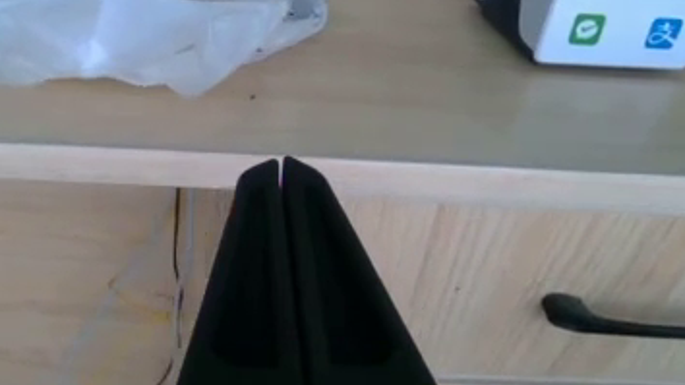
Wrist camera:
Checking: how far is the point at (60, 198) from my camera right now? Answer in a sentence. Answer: It's 80.1 centimeters away.
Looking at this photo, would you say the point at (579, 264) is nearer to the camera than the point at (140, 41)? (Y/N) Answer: N
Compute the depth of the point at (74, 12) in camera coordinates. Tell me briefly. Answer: Roughly 22.4 centimeters.
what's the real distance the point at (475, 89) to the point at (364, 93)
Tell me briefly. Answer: About 6.2 centimeters.
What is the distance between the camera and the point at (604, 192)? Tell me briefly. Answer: Somewhere near 32.8 centimeters.
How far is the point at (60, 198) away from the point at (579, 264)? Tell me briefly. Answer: Somewhere around 67.1 centimeters.
